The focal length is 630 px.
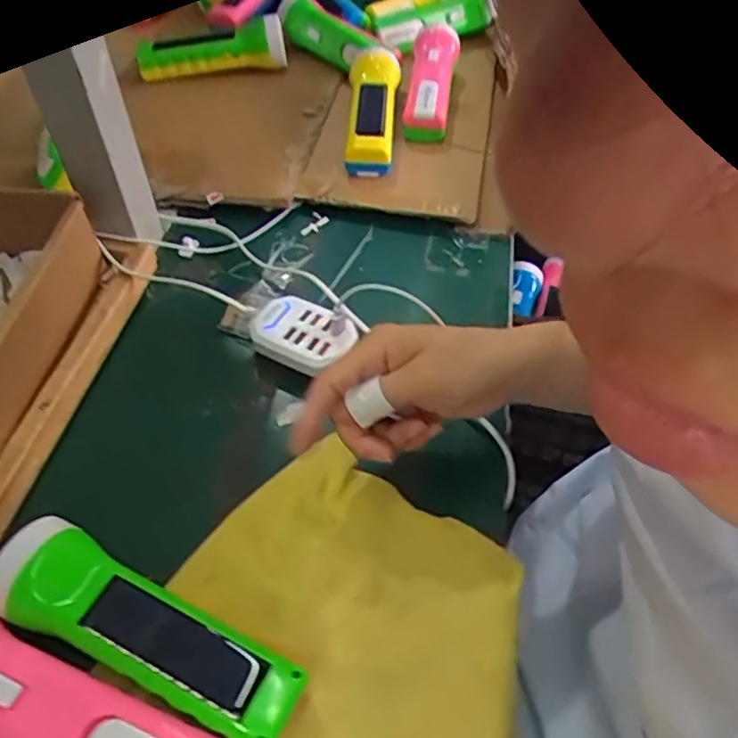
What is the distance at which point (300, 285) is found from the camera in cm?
50.6

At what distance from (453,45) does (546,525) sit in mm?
507

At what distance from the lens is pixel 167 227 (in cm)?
54.8

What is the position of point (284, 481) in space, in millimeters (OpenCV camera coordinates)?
(-52, 70, 392)

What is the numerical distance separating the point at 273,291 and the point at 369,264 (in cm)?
8.6

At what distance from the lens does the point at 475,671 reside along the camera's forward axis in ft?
1.08

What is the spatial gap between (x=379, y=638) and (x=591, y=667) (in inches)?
6.17

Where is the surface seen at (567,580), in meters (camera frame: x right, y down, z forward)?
(0.148, 0.158, 0.470)

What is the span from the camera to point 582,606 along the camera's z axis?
43.8 cm

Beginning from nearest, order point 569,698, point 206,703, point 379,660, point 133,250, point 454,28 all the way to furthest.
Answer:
point 206,703, point 379,660, point 569,698, point 133,250, point 454,28

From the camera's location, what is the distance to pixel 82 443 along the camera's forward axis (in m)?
0.42

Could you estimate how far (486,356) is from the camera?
35.3cm

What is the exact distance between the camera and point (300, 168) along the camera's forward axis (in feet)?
1.91

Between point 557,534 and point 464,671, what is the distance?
196mm

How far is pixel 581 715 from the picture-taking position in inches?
15.22

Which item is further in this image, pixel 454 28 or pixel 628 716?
pixel 454 28

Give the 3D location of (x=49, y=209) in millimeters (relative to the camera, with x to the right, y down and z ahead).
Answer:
(-243, -121, 480)

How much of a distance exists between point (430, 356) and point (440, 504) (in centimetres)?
11.9

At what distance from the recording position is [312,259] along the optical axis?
53.0cm

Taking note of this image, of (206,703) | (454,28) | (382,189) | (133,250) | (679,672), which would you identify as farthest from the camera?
(454,28)

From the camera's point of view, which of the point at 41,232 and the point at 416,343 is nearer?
the point at 416,343

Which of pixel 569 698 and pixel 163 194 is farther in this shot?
pixel 163 194

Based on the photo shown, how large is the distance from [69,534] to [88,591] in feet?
0.12
